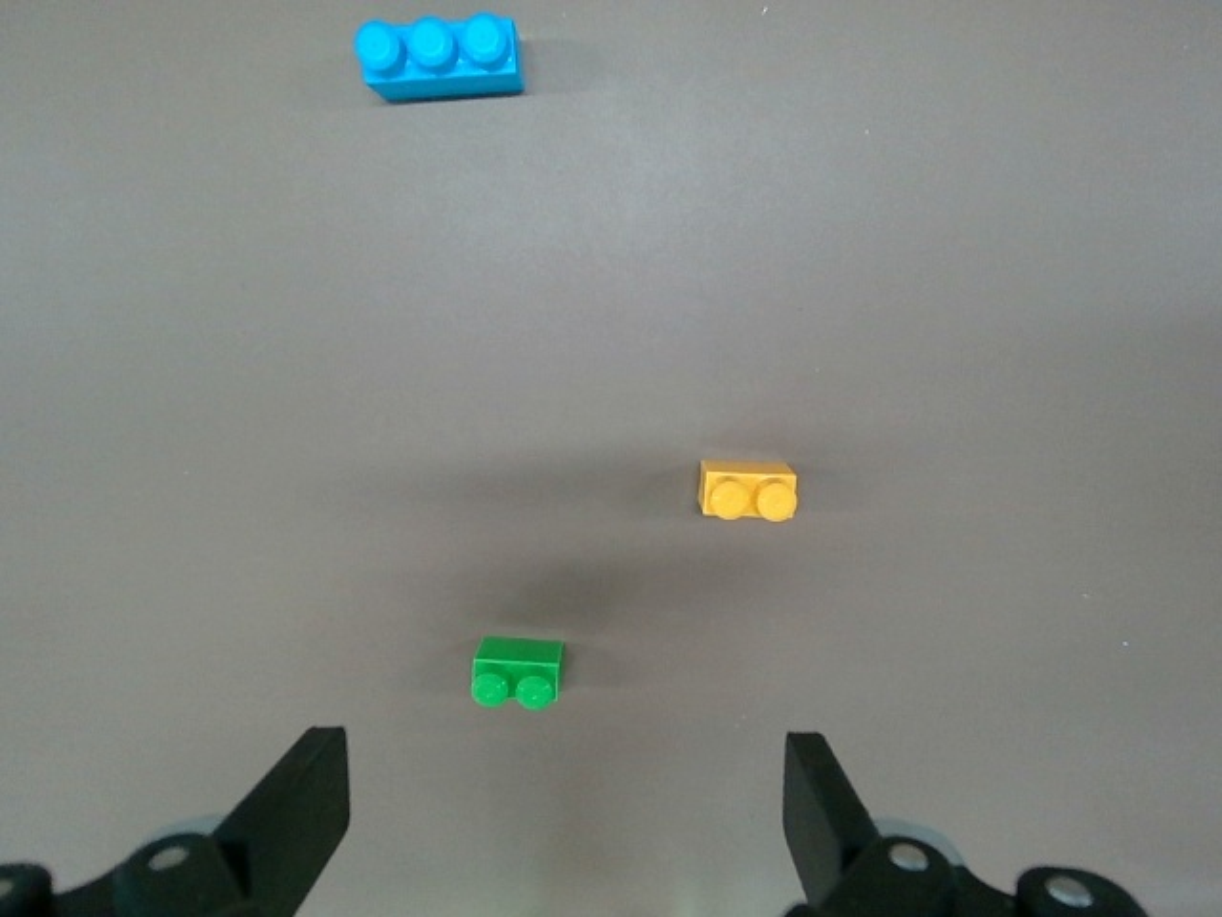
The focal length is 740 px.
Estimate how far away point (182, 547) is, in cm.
54.9
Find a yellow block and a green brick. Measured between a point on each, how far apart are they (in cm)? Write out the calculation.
Yellow block: pixel (736, 488), depth: about 49.4 cm
Green brick: pixel (510, 667), depth: about 53.1 cm
Offset in the image plane: about 20.3 cm
Depth offset = 53.1 - 49.4 = 3.7 cm
Straight-line distance = sqrt(offset in the image plane^2 + depth offset^2) = sqrt(20.3^2 + 3.7^2) = 20.6 cm
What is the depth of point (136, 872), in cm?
10.9
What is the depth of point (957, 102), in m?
0.483
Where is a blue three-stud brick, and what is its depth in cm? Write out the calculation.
Pixel: (430, 58)
Edge pixels: (362, 63), (518, 52)
Size in the image = sqrt((518 - 362)^2 + (63 - 52)^2) = 156 px
Real size: about 9.3 cm
Distance from the camera = focal length * real size / size in the image = 740 * 9.3 / 156 = 44.1 cm
